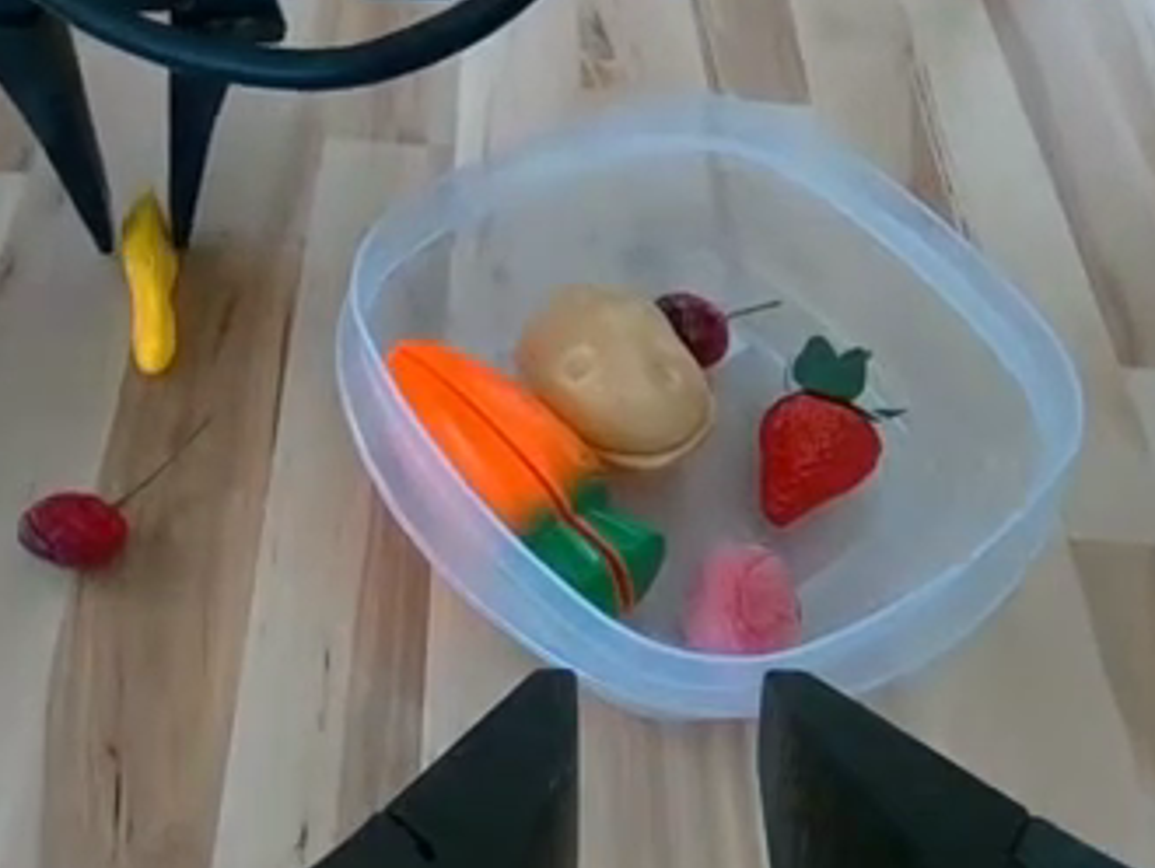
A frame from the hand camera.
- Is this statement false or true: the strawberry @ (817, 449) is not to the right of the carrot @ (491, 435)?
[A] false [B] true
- [A] false
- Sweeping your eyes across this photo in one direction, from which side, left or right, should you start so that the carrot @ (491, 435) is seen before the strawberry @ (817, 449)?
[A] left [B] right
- [A] left
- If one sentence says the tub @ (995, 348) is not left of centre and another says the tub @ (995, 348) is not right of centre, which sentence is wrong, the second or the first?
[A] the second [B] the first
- [A] the second
